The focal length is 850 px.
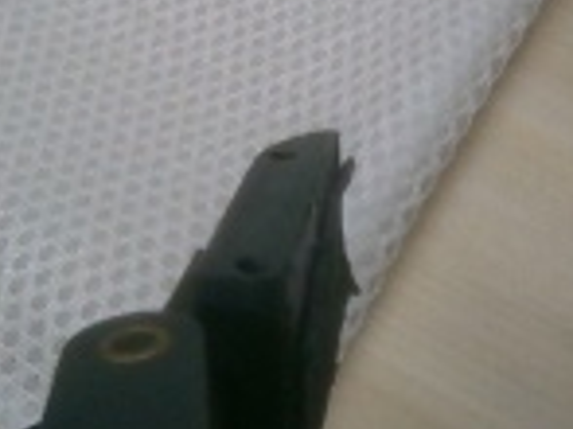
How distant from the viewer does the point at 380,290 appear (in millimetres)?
152

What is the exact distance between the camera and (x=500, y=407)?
14.2 centimetres

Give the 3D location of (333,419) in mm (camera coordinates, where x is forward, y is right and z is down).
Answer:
(148, 9, 35)

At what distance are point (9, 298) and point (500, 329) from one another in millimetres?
88

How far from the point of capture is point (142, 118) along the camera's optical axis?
0.17 m

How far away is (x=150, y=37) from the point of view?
0.18m

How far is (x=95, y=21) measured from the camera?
0.19m

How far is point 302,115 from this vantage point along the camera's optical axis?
165mm

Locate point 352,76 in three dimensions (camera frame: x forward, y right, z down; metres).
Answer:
(0.164, 0.013, -0.027)

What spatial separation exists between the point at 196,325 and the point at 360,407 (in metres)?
0.08

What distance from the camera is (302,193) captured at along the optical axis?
88 mm

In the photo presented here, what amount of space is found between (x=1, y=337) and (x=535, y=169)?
101mm

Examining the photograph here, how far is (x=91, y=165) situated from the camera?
173 mm

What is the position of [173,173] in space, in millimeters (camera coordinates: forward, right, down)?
(169, -21, -8)

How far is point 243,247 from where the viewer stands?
7.9 cm
